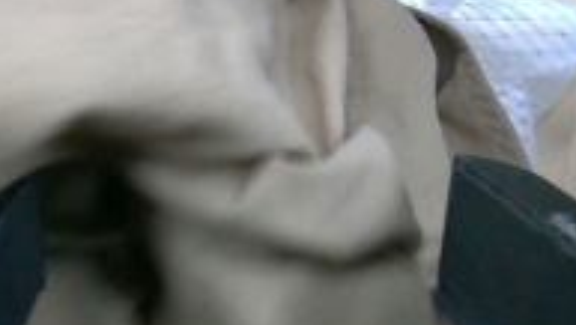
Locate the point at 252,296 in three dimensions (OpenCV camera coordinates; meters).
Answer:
(-0.005, 0.019, 0.090)

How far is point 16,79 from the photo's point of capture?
76mm

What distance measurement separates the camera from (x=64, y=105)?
7.7cm

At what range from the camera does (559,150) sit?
26.1 cm

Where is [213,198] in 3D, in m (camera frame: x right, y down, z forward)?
(-0.010, 0.005, 0.088)

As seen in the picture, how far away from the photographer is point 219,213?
89 millimetres

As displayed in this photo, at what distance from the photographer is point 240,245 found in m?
0.091

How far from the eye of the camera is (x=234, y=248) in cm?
9.1

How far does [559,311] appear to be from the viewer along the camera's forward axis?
7.7 centimetres

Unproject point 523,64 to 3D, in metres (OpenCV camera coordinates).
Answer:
(0.091, -0.039, 0.269)

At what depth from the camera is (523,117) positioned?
259mm

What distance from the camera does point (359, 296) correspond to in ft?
0.312

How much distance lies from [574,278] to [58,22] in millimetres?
67
